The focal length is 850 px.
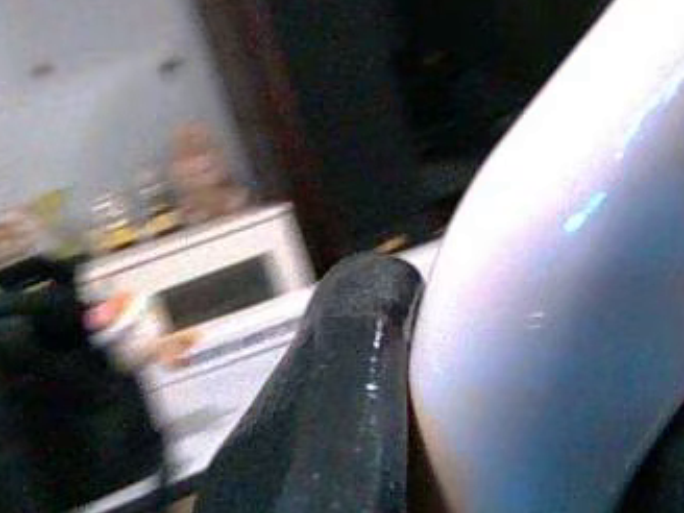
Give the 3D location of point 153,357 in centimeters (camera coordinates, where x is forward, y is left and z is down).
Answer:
(98.2, 21.0, 11.3)

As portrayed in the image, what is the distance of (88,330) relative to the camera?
3.088ft

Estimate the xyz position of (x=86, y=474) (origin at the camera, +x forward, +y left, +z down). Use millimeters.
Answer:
(912, 261, 223)

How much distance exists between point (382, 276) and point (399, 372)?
0.014 meters

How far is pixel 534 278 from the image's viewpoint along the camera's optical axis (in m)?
0.060

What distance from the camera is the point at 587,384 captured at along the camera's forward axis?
0.061 meters

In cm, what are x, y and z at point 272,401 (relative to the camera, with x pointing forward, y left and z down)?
(6.5, 0.5, 1.1)

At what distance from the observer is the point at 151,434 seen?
0.975 meters

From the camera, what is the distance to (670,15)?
0.058 m

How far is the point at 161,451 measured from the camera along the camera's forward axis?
0.952 m

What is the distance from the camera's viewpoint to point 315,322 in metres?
0.073

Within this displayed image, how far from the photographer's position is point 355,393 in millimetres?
63

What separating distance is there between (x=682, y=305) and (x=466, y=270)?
1.6 cm

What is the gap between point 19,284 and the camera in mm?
955

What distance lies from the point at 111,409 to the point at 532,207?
0.934 meters

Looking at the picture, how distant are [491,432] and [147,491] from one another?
3.031 feet
